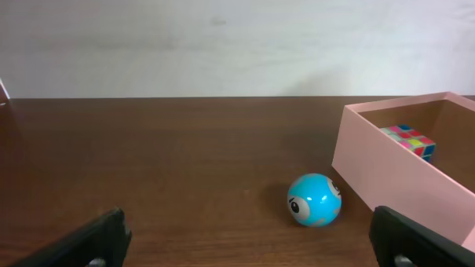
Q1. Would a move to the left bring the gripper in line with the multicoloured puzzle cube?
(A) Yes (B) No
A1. (B) No

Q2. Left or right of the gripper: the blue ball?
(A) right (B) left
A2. (A) right

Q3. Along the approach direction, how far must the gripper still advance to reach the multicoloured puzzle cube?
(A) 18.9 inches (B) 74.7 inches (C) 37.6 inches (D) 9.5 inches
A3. (D) 9.5 inches

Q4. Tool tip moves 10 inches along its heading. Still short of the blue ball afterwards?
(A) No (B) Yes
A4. (A) No

